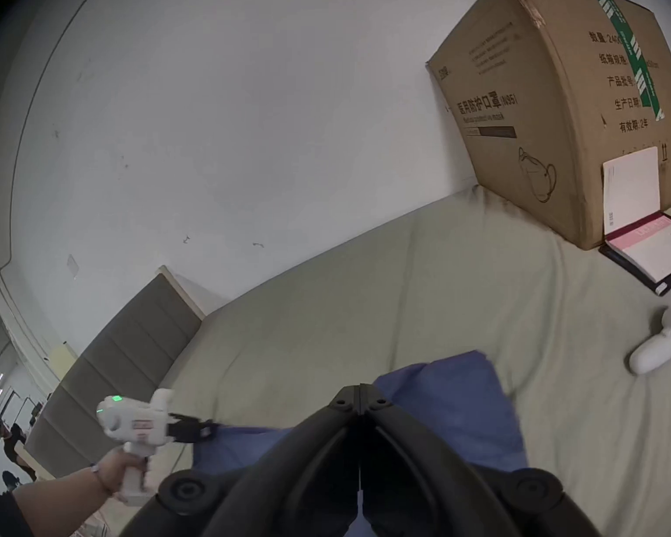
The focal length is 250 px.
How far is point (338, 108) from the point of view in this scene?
2.544 feet

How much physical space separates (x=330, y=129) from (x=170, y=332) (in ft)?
3.800

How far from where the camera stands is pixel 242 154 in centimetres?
88.5

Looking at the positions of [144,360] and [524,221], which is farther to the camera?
[144,360]

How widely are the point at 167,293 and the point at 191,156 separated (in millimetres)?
701

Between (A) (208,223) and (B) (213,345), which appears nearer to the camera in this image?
(B) (213,345)

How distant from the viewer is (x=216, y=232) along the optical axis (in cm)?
105.9

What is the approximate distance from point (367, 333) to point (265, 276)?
31.28 inches

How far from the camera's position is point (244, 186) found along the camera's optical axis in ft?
3.116

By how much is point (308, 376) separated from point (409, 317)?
0.720 feet

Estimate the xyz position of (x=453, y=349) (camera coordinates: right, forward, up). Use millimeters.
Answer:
(170, 318, -116)

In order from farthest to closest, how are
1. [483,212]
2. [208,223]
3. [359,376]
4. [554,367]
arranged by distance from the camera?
[208,223], [483,212], [359,376], [554,367]

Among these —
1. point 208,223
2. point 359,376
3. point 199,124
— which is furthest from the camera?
point 208,223

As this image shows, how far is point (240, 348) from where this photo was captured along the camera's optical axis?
693 mm

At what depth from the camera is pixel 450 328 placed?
1.160ft

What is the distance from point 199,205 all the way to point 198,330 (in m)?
0.661

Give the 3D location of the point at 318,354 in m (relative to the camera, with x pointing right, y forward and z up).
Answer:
(-0.035, 0.477, -0.171)

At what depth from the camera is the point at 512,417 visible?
186mm

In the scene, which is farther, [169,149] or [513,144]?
[169,149]

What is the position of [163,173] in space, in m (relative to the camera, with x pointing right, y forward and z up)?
(-0.813, 0.942, 0.455)

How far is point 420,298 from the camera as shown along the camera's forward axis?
45.3 centimetres

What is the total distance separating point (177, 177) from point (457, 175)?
1183 mm

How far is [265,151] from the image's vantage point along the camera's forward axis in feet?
2.871
